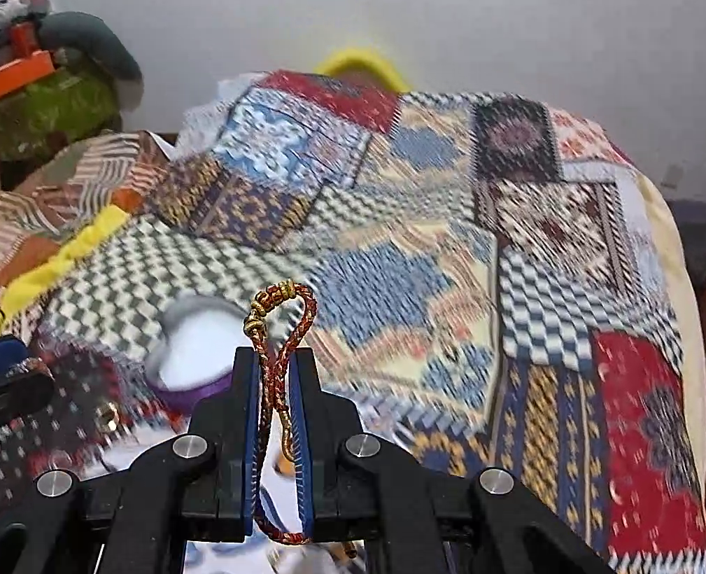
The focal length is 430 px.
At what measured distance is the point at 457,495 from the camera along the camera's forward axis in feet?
0.249

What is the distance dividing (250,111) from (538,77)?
1063 mm

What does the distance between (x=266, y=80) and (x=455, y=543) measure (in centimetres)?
77.2

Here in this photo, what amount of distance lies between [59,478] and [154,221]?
0.481 meters

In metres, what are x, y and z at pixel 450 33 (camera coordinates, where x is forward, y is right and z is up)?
(1.177, 0.344, 0.779)

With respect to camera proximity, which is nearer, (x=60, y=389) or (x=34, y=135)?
(x=60, y=389)

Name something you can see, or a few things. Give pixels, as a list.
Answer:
- red-gold braided cord bracelet (283, 340)

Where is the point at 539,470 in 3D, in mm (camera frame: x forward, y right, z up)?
(252, 129, -121)

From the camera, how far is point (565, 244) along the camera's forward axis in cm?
49.3

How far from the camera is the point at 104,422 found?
29.1 cm

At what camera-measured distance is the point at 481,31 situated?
3.772 feet

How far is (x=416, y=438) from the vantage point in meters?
0.261

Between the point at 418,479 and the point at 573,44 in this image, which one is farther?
the point at 573,44

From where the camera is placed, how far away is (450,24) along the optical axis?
1.157 m

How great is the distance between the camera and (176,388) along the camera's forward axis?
28.7 centimetres

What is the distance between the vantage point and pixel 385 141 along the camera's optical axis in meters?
0.686

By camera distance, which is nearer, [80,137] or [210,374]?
[210,374]

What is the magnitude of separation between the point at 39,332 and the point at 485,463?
42.9 centimetres
